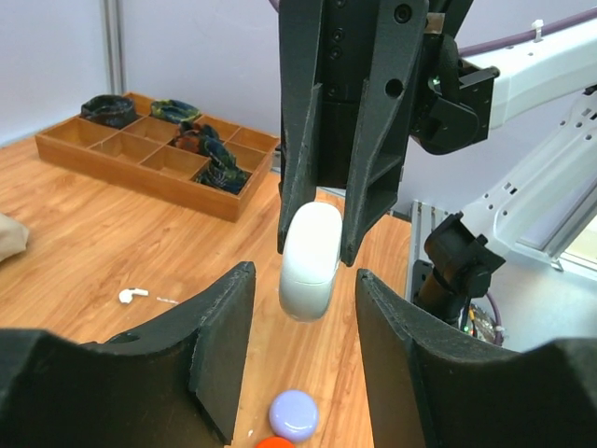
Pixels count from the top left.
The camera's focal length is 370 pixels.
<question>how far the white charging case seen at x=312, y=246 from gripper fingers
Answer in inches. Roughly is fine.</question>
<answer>The gap is 1 in.</answer>
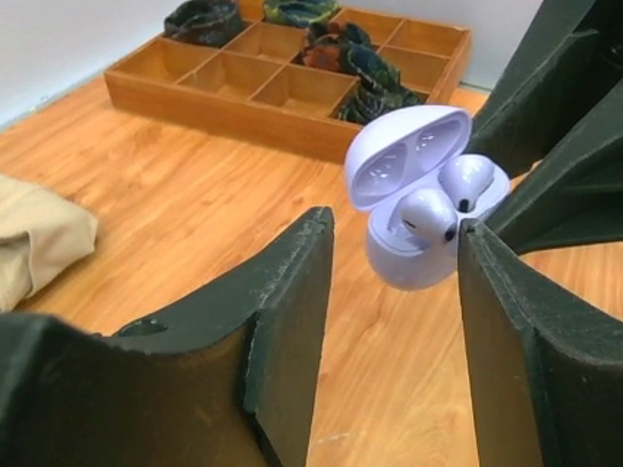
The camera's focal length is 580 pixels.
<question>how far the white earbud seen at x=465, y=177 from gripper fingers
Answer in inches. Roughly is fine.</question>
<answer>The gap is 1 in.</answer>
